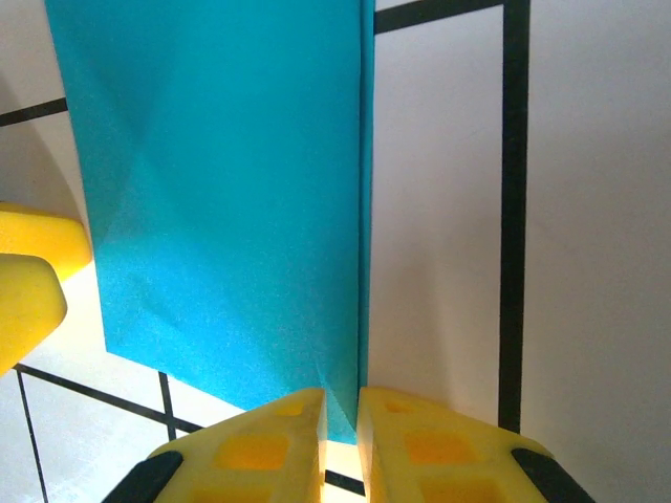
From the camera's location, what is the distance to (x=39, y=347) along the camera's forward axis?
0.17m

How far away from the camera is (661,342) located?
2.50 inches

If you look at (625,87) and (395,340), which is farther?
(395,340)

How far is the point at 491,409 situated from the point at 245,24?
0.300 ft

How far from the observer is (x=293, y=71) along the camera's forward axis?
3.24 inches

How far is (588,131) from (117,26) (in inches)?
4.37

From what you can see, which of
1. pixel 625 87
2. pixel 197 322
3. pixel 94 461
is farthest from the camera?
pixel 94 461

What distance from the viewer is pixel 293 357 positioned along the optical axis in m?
0.10

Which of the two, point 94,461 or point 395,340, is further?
point 94,461

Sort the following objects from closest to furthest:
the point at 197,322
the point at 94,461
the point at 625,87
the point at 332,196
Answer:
the point at 625,87 < the point at 332,196 < the point at 197,322 < the point at 94,461

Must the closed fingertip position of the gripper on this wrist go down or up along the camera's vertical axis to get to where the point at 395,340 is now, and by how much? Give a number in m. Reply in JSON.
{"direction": "up", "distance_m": 0.017}

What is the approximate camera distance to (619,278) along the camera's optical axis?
6.5 cm

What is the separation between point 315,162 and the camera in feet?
0.28

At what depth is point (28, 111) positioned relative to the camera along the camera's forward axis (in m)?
0.14

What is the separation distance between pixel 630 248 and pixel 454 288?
2.8 centimetres

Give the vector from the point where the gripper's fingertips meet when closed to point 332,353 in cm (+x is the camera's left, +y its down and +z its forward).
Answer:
(0.3, -1.3, -0.1)

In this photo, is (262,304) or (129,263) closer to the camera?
(262,304)

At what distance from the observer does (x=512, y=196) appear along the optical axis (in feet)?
0.23

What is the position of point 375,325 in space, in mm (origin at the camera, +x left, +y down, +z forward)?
(-9, 15, 88)

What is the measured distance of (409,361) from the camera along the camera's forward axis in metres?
0.09

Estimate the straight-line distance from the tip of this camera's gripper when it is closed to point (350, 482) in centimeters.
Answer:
2.2

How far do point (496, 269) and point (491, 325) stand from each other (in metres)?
0.01

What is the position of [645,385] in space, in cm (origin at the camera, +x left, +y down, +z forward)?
(-5.0, 2.1, 6.6)

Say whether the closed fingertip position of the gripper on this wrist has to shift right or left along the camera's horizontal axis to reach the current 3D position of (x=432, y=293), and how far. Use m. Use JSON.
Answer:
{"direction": "right", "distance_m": 0.017}

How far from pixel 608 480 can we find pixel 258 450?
0.200 feet

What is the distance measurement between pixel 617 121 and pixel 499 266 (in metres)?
0.03

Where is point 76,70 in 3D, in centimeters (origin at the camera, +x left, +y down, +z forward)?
(7.5, -5.4, 11.8)
